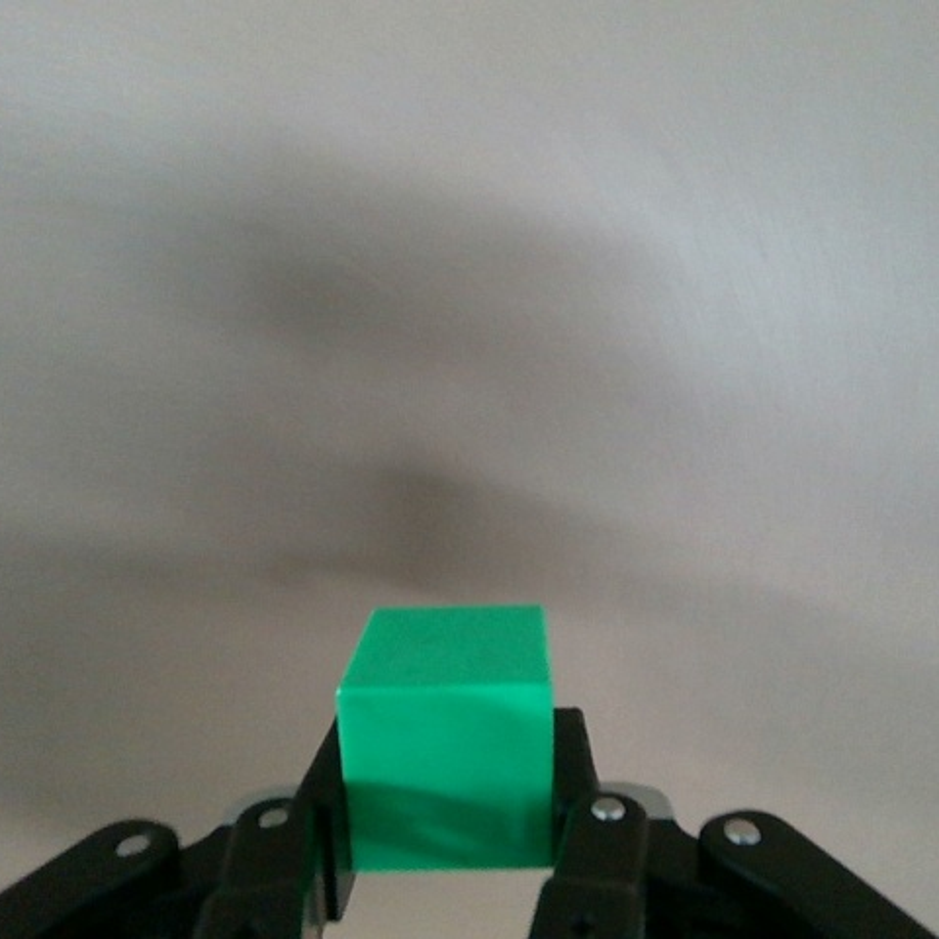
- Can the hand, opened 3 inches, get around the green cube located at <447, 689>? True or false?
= True.
